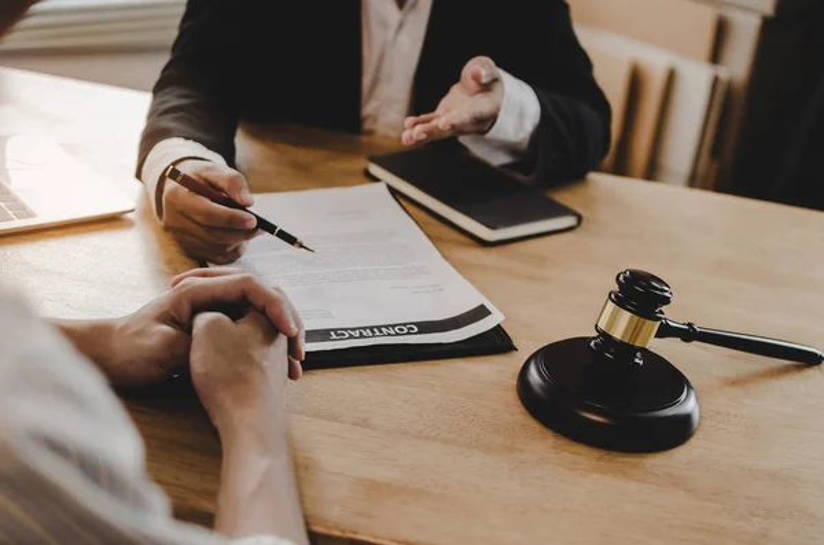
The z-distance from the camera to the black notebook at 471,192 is 1240 millimeters.
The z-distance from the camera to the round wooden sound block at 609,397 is 938 millimeters.
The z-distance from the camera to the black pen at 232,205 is 1073 millimeters.
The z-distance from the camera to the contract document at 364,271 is 1076 millimeters.
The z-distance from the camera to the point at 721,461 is 925 millimeters.
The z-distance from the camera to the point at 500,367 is 989 millimeters.
